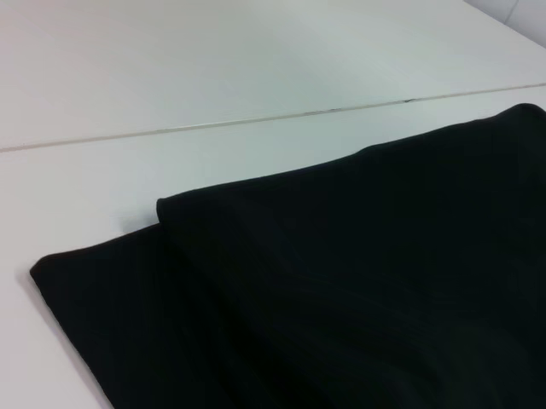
**How far is the surface at <69, 182> from where the picture was taken? Measure in inches.**
12.0 in

**Tell me the distance from the viewpoint to the surface at <525, 311>. Measure in inches.**
12.1 in

**Quick one: depth of the surface at <365, 250>? Measure in inches.**
12.0 in

**What margin of depth does the surface at <14, 36> have over the surface at <366, 282>? Measure in inches.**
5.5 in

